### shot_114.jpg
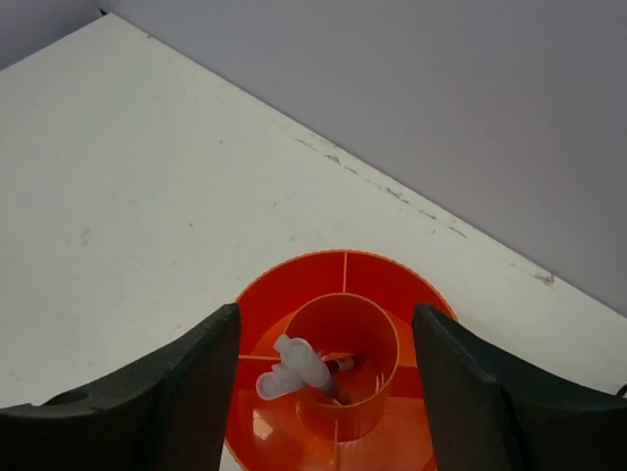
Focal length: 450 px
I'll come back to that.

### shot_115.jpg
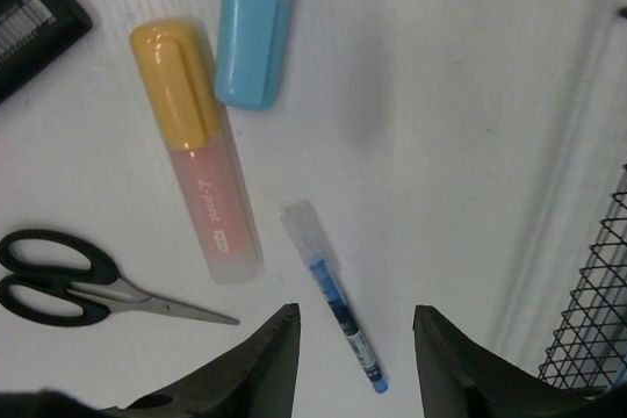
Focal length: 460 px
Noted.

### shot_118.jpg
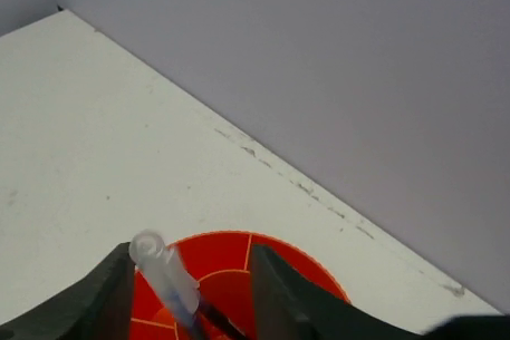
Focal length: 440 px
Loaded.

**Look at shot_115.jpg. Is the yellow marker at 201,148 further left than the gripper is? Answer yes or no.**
Yes

